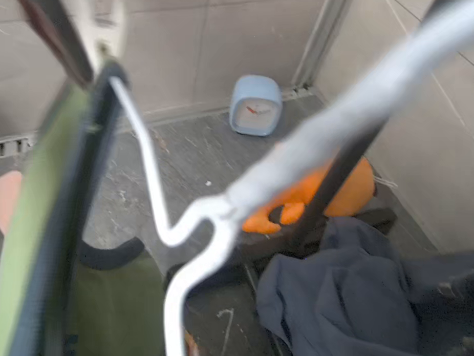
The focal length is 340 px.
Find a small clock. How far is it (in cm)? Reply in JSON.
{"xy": [255, 103], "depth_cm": 62.3}
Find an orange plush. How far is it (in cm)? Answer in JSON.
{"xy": [358, 190], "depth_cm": 53.3}
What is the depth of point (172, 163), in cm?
61.5
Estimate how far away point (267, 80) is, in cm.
63.2
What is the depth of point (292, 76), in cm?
81.4
